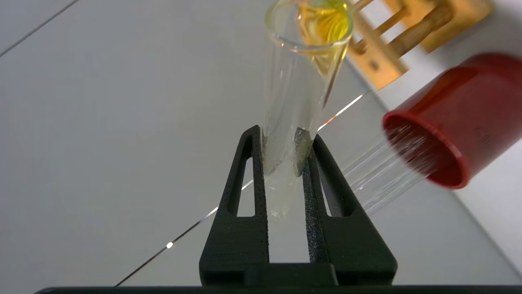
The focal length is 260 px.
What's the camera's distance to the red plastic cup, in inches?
7.5 inches
